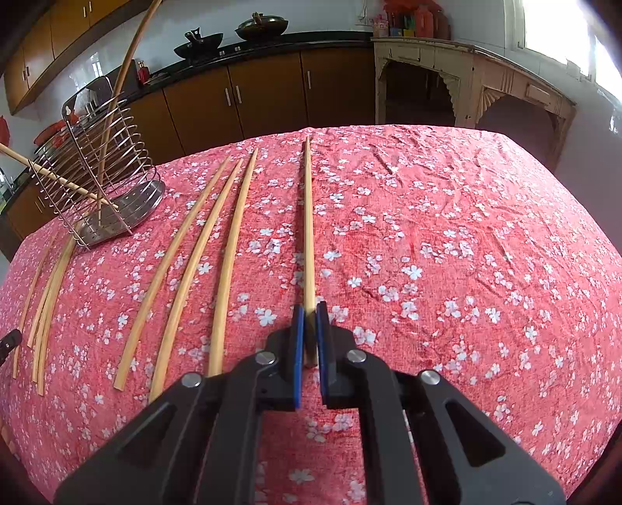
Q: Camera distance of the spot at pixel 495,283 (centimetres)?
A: 12.9 cm
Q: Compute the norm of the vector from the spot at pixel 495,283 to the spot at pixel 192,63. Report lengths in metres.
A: 1.673 m
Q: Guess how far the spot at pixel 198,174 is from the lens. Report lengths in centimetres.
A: 25.6 cm
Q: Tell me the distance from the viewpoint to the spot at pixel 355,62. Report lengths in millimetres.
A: 975 mm
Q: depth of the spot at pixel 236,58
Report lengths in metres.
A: 0.864 m
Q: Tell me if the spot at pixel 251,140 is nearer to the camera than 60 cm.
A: yes
